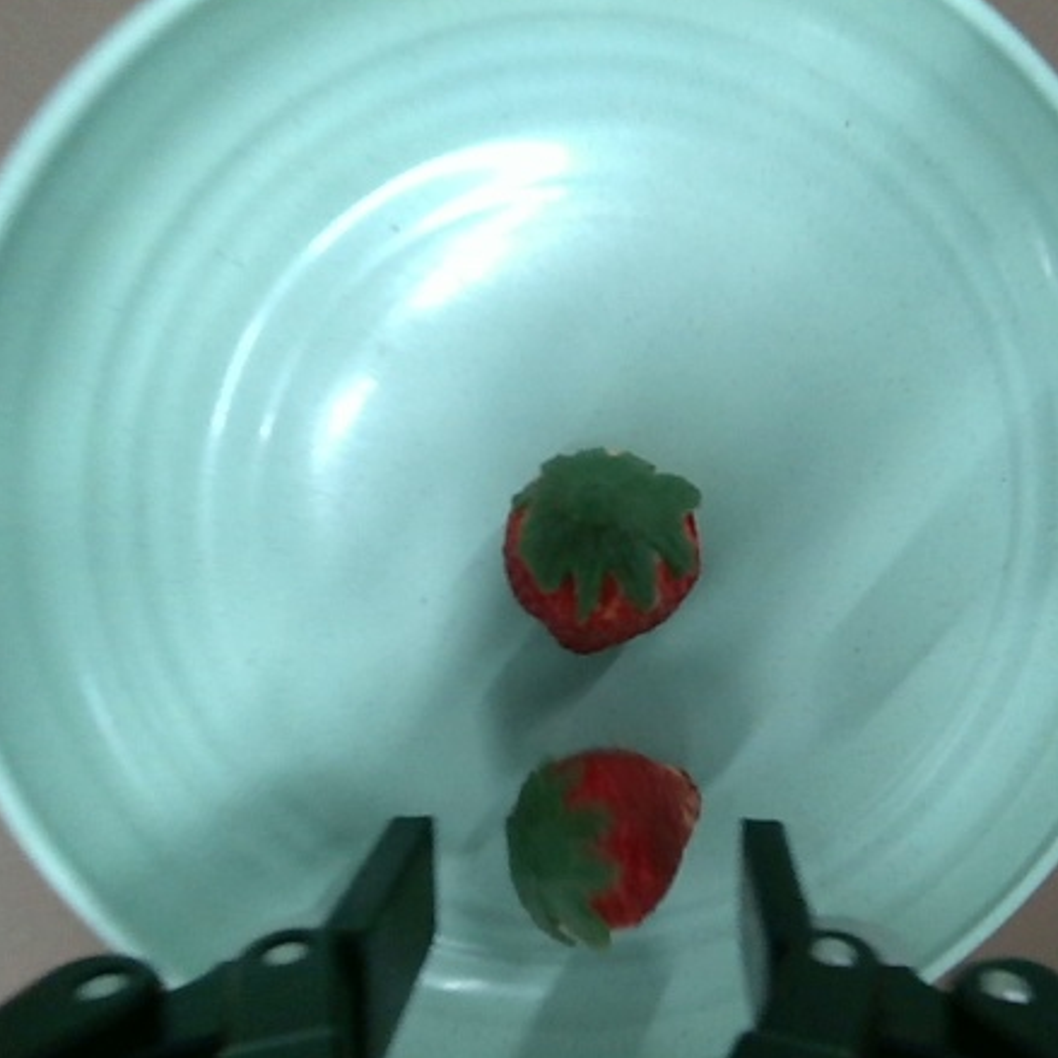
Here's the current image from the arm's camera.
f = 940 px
Width of the strawberry at (601, 823) greater than 5 cm?
Options: No | Yes
No
Determine the distance from the strawberry at (601, 823) to the plate at (408, 213).
Options: 10.3 cm | 7.4 cm | 20.4 cm | 14.5 cm
10.3 cm
Tell me the distance between the camera and the strawberry at (601, 823).
Options: 8.3 cm | 15.2 cm
15.2 cm
